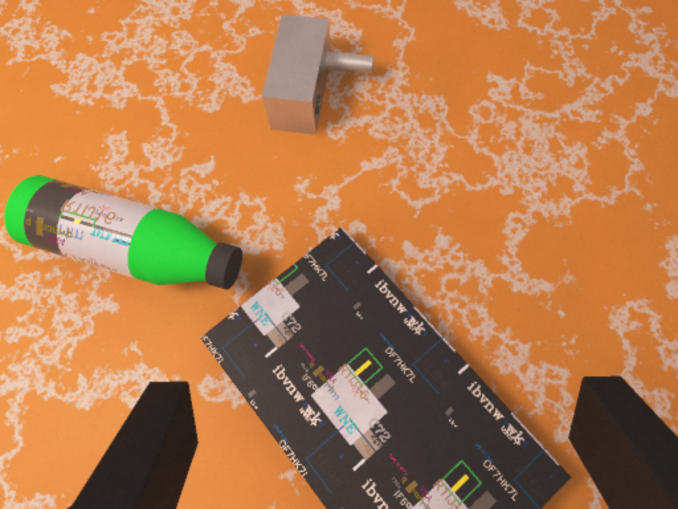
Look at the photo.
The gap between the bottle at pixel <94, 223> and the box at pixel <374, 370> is 14 mm.
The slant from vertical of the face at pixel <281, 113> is 0 deg.
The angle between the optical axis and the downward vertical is 19 deg.
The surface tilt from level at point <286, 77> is 0 deg.
